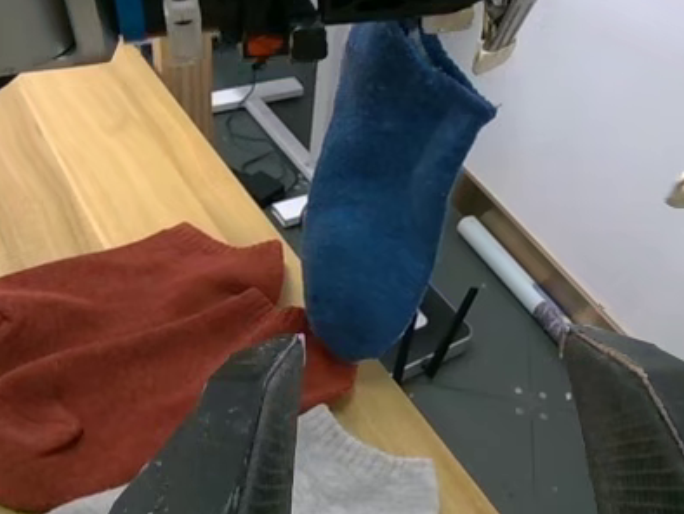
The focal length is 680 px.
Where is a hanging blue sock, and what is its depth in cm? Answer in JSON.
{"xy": [388, 195], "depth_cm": 32.4}
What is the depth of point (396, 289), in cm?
34.5
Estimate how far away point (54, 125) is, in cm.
52.6
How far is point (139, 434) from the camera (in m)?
0.327
